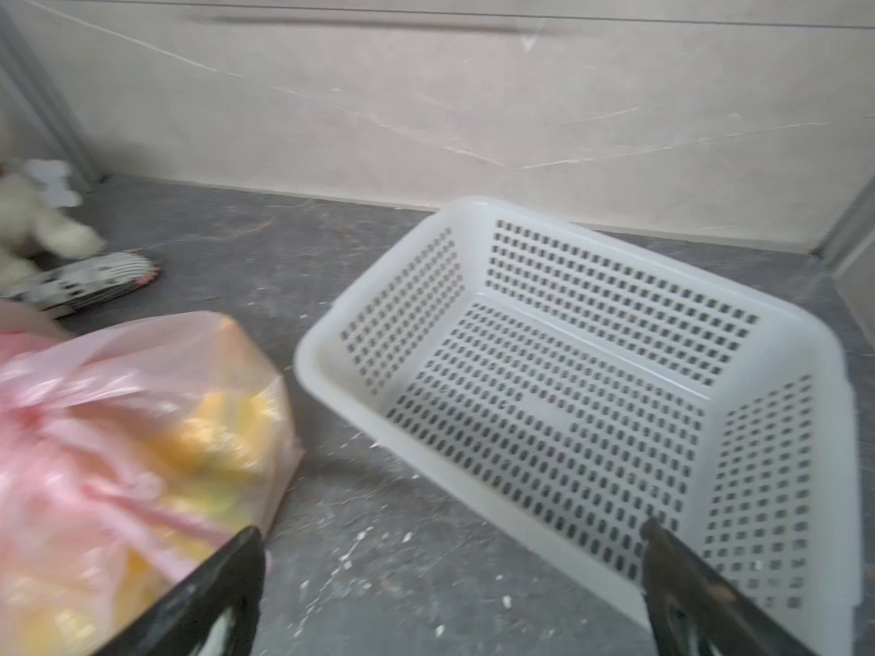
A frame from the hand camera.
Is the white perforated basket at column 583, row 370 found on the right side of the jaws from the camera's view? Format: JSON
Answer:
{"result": true}
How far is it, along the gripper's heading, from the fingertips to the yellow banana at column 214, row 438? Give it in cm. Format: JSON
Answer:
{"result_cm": 13.6}
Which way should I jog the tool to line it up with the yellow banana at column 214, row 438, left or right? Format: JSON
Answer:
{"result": "left"}
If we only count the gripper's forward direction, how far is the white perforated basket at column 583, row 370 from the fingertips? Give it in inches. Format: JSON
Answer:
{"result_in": 10.6}
